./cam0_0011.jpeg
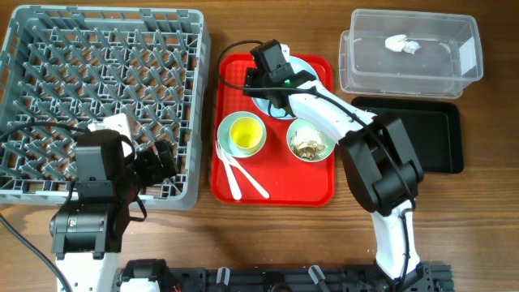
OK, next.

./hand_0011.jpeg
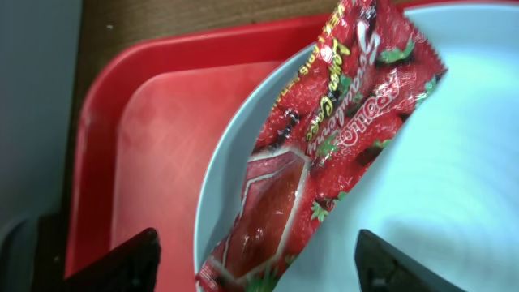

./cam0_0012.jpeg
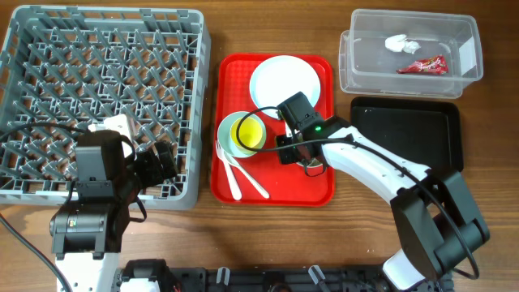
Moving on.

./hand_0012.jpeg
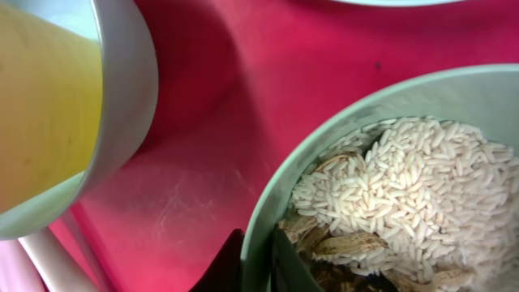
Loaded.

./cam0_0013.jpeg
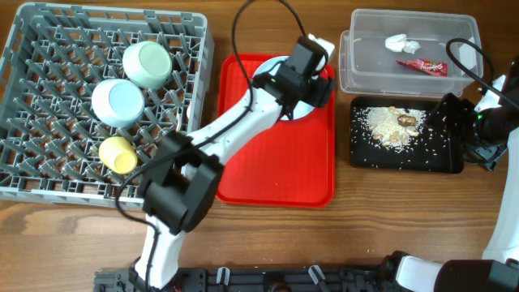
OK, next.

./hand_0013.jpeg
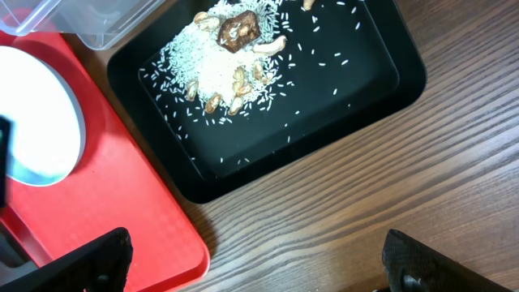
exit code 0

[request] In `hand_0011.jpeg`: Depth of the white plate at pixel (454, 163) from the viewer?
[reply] About 10.7 cm.
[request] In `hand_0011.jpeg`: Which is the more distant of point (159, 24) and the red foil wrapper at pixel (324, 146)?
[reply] That would be point (159, 24).
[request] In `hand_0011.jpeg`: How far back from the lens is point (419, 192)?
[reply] Roughly 11.0 cm from the viewpoint.
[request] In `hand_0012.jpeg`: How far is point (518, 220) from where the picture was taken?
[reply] That's 9.5 cm.
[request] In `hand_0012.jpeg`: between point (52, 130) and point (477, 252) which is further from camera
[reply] Point (477, 252) lies farther out.
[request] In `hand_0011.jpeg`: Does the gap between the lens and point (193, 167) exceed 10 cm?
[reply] Yes
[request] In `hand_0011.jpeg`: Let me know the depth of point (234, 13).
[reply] About 15.2 cm.
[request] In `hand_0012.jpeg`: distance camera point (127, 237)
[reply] 14.0 cm or so.
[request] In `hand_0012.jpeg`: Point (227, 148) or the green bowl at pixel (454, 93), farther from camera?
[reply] That's point (227, 148).
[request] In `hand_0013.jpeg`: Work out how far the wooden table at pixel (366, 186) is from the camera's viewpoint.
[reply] About 29.4 cm from the camera.
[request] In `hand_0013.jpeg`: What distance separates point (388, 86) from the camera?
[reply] About 25.7 cm.
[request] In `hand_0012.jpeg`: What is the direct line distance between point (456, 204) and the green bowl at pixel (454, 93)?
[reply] About 4.2 cm, straight-line.
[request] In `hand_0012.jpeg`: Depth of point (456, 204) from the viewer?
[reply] Point (456, 204) sits about 9.5 cm away.
